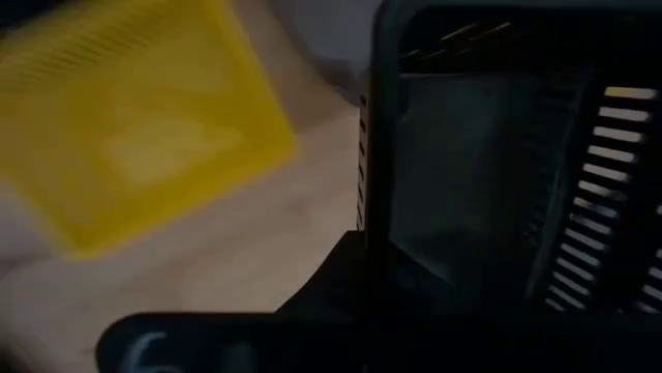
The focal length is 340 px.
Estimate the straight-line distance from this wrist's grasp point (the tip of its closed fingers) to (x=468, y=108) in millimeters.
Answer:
143

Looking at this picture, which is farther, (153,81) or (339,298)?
(153,81)

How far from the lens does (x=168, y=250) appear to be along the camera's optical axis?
0.293m

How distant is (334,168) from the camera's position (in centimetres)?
30.9

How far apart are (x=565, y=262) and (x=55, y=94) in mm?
368

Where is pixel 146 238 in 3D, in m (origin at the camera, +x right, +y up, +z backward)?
(-0.161, -0.042, -0.285)

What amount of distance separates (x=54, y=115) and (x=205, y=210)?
0.124 m

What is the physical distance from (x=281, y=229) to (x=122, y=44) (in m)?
0.189

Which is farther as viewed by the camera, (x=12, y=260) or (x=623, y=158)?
(x=12, y=260)

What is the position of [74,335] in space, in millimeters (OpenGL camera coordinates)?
(-232, -130, -296)

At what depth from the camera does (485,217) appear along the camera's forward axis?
0.758 ft

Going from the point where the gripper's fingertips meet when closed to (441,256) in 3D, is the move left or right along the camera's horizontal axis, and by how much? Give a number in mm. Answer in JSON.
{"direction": "right", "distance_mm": 65}

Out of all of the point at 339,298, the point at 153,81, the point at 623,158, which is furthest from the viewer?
the point at 153,81

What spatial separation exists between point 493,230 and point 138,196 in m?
0.265

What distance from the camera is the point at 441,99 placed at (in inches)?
8.07

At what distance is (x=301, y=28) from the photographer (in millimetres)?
263

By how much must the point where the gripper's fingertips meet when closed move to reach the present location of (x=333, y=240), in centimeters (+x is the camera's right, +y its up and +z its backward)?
(-1.0, -3.1, -22.3)

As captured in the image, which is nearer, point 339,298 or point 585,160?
point 339,298

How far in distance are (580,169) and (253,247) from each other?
0.265 metres

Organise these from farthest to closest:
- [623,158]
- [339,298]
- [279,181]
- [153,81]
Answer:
[279,181] > [153,81] > [623,158] > [339,298]

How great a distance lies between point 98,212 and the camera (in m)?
0.235

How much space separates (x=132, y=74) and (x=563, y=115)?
0.977ft

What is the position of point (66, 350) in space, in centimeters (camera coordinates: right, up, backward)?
(-24.1, -14.5, -29.9)

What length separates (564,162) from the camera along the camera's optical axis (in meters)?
0.228

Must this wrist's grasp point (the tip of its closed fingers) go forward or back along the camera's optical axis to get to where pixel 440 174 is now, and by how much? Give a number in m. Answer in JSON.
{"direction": "forward", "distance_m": 0.108}

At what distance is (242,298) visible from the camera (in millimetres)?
327

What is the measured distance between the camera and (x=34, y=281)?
274 millimetres
